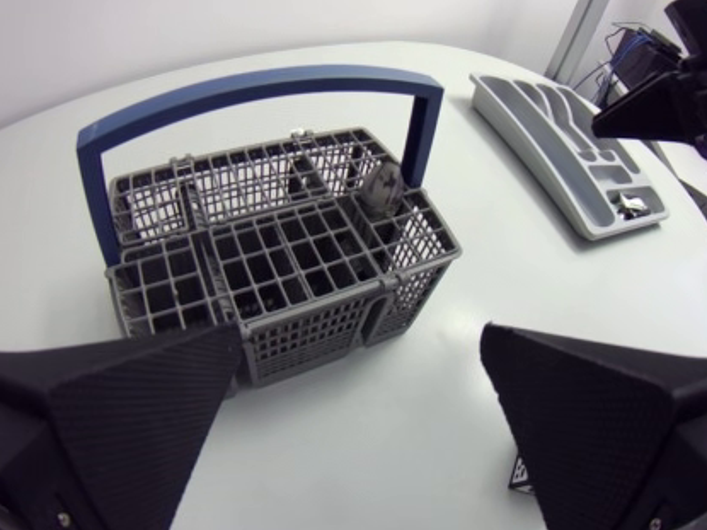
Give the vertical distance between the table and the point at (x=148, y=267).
Around 11.9 centimeters.
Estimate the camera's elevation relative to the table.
Around 30.6 centimeters.
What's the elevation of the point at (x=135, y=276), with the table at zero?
Around 11.6 centimeters.
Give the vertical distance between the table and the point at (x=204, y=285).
Around 11.8 centimeters.
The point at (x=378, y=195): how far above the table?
Around 12.8 centimeters.
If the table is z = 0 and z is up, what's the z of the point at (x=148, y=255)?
Around 12.0 centimeters.
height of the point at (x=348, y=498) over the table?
Around 0.0 centimeters.
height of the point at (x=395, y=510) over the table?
Around 0.0 centimeters.
